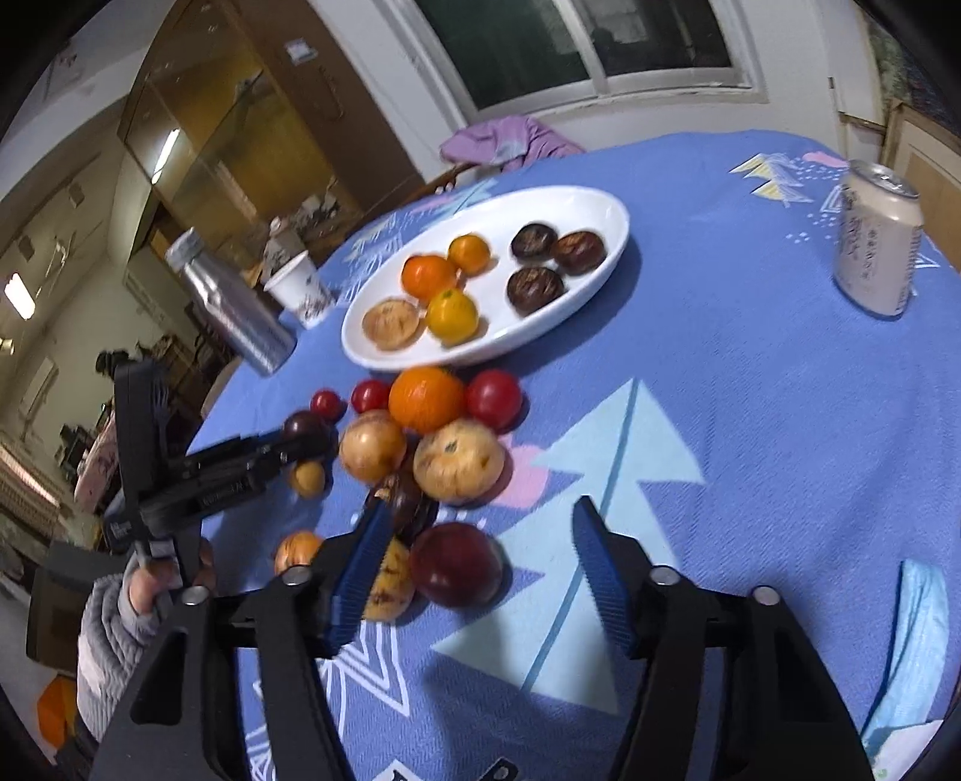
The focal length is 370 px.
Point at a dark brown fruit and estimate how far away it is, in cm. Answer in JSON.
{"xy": [532, 288], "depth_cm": 22.9}
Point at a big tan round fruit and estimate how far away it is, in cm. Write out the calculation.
Position in the image: (458, 462)
Edges: (421, 487), (495, 438)
Apparent size = sqrt((495 - 421)**2 + (487 - 438)**2) = 89 px
True size ~ 4.3 cm
Depth = focal length * true size / apparent size = 370 * 4.3 / 89 = 17.9 cm
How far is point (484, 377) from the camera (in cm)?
20.0
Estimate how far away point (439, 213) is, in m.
0.491
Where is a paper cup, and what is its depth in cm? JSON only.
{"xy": [295, 286], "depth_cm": 39.8}
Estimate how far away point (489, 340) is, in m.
0.199
